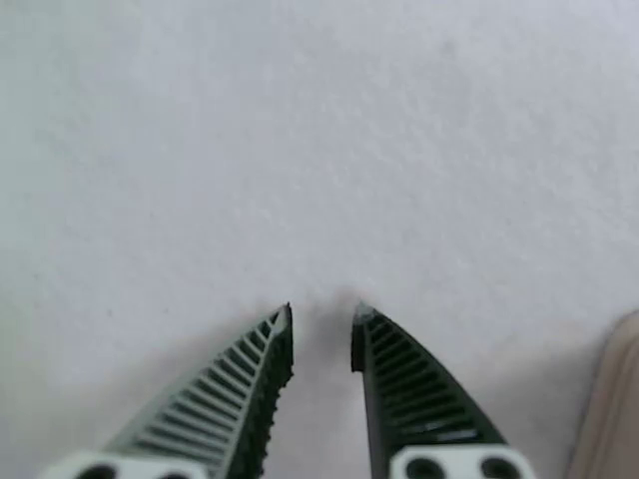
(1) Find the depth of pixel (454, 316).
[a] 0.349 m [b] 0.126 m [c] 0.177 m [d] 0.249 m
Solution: [b] 0.126 m
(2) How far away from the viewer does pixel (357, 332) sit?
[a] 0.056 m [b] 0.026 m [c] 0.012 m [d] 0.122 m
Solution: [d] 0.122 m
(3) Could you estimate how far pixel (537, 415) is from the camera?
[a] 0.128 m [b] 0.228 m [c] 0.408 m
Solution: [a] 0.128 m
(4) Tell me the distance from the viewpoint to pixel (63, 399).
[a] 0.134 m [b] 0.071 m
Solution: [a] 0.134 m
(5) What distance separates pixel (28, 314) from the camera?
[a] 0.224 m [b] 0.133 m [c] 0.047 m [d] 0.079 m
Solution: [b] 0.133 m
